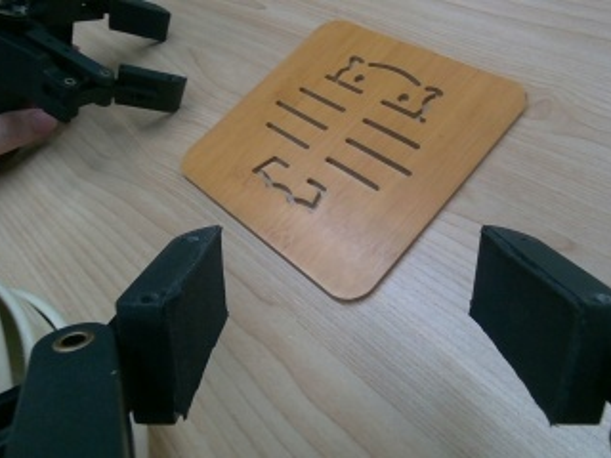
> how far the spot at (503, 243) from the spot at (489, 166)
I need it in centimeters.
About 11.5 centimeters.
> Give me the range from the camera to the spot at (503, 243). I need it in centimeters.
The camera is 8.9 centimeters from the spot at (503, 243).
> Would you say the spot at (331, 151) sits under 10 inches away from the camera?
Yes.
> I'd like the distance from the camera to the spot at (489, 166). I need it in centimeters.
Approximately 19.0 centimeters.
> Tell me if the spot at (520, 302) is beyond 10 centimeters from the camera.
No.
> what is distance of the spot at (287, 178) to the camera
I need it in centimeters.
The depth is 21.6 centimeters.
